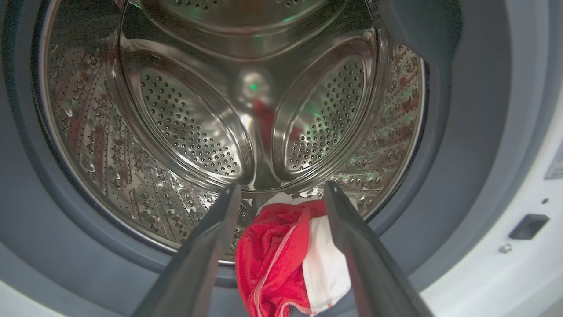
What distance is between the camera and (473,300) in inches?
6.23

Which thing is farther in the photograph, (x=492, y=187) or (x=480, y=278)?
(x=480, y=278)

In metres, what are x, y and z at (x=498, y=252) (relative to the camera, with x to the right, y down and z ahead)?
(0.142, 0.065, 0.133)

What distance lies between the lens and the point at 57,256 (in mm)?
156

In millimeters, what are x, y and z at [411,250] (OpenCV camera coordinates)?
(90, 68, 147)

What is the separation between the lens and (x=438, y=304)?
0.523ft

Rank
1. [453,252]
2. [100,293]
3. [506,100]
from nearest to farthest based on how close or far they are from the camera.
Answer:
[506,100], [453,252], [100,293]

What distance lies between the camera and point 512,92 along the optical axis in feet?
0.251

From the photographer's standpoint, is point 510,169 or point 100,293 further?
point 100,293

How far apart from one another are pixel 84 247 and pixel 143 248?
5.8 cm

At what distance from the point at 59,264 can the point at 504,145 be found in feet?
0.953

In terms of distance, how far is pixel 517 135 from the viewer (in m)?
0.087

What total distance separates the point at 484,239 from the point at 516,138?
7.4cm

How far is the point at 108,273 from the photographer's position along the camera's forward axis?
0.603 feet

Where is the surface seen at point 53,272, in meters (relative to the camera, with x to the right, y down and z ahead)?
(-0.169, 0.088, 0.147)

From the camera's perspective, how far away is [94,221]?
7.97 inches

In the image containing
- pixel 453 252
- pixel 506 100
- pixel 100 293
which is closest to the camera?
pixel 506 100

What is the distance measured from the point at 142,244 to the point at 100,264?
4.9 cm

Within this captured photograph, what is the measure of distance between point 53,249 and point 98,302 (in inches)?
2.12

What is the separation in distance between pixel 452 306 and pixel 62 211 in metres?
0.330

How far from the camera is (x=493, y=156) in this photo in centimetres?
9.3

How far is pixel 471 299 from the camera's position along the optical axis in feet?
0.518
